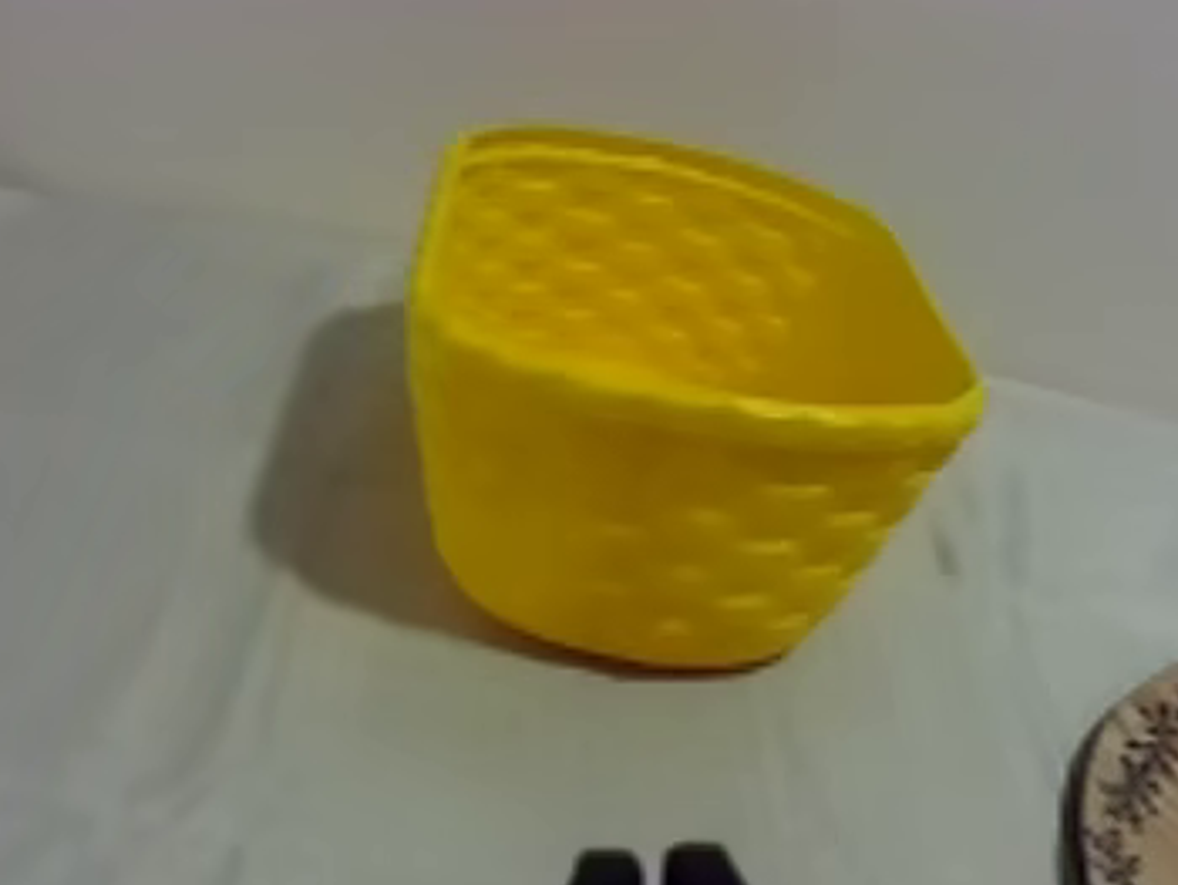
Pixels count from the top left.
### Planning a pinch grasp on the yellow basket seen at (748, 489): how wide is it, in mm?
I'd estimate 169 millimeters.

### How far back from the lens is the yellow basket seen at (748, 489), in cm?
The depth is 38.7 centimeters.

